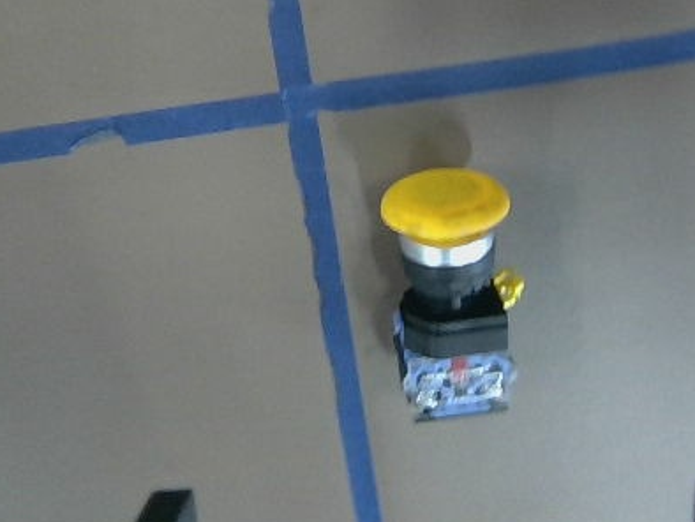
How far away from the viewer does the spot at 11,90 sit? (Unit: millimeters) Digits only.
240

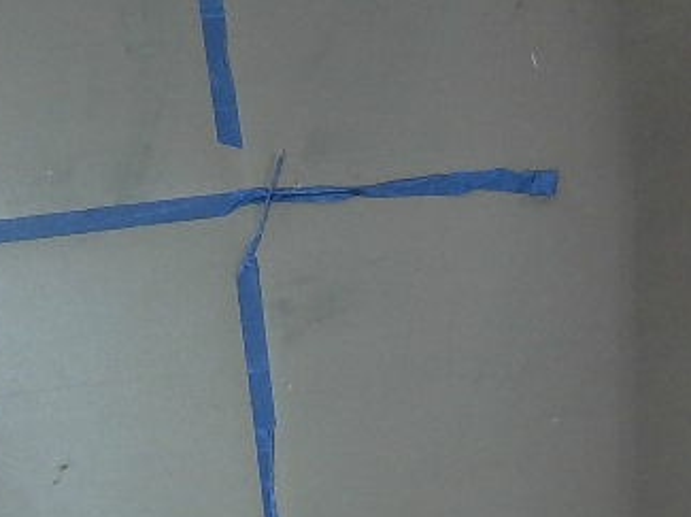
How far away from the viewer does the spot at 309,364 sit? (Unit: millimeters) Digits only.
432

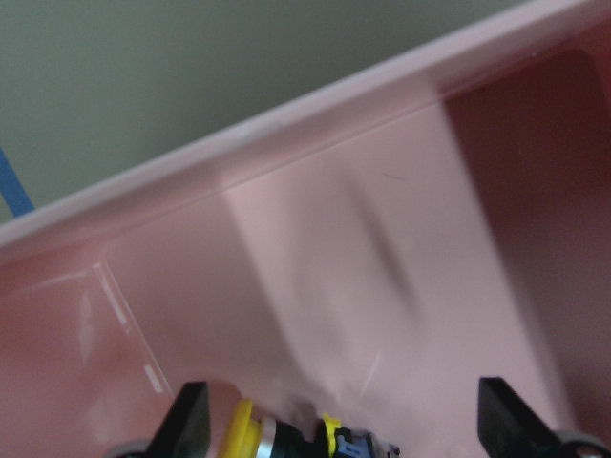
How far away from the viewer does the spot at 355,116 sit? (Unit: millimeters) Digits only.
129

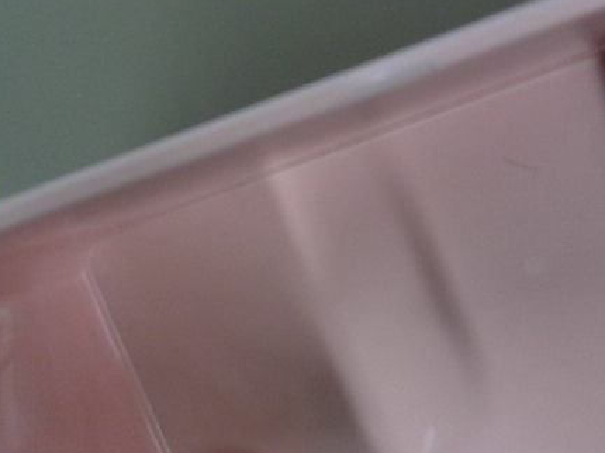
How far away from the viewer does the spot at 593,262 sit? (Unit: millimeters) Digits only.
187

